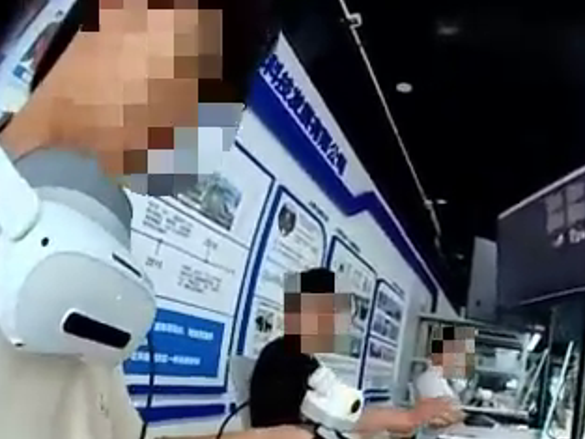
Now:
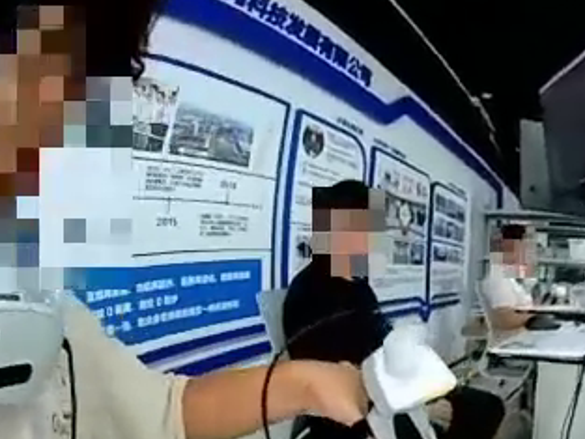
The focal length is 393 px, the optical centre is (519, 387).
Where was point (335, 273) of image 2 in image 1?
[304, 351]
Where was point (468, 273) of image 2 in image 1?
[398, 372]
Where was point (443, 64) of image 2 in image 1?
[408, 165]
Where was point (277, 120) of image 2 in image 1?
[262, 191]
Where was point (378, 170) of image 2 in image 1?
[334, 260]
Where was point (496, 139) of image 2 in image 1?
[440, 244]
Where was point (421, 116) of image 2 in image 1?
[379, 213]
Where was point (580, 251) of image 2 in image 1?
[505, 361]
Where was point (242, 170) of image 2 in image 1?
[224, 232]
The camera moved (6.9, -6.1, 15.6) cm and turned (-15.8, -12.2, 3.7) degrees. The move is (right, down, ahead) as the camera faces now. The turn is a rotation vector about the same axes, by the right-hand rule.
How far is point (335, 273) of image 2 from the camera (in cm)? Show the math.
Same point in image 1: (304, 351)
Lens distortion: too large to triangulate
Depth ~ 106.6 cm
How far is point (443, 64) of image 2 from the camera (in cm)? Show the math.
Same point in image 1: (408, 165)
Lens distortion: too large to triangulate
Depth ~ 230.0 cm
